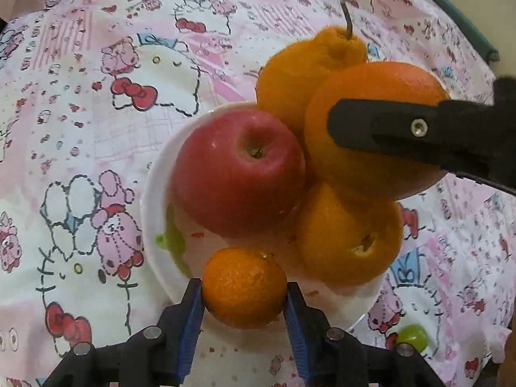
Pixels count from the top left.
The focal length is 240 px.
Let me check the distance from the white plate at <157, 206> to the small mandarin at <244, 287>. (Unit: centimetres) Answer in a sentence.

Taking depth into account, the white plate at <157, 206> and the small mandarin at <244, 287> are 8.3 cm apart.

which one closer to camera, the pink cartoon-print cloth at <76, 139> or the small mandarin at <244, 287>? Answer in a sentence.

Comparing the pink cartoon-print cloth at <76, 139> and the small mandarin at <244, 287>, the smaller distance from the camera belongs to the small mandarin.

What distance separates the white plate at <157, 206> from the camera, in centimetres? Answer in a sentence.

The distance between the lens and the white plate at <157, 206> is 15.2 cm.

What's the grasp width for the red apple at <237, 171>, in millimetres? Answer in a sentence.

A gripper closing on the red apple at <237, 171> needs an opening of about 76 mm.

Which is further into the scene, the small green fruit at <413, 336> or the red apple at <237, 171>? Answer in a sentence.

Between the red apple at <237, 171> and the small green fruit at <413, 336>, the one that lies farther from the camera is the small green fruit.

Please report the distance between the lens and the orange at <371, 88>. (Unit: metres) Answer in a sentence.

Looking through the camera, the orange at <371, 88> is about 0.072 m away.

